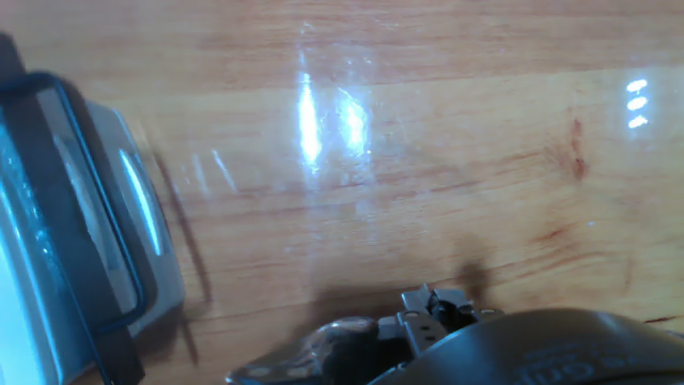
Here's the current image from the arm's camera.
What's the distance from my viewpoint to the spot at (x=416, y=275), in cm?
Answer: 40.7
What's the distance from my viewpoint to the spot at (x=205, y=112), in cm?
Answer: 39.2
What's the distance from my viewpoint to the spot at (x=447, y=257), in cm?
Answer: 41.0
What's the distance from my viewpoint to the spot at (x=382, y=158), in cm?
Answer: 40.7
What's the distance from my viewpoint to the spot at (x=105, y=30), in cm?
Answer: 38.3
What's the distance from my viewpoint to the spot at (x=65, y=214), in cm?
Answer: 22.3
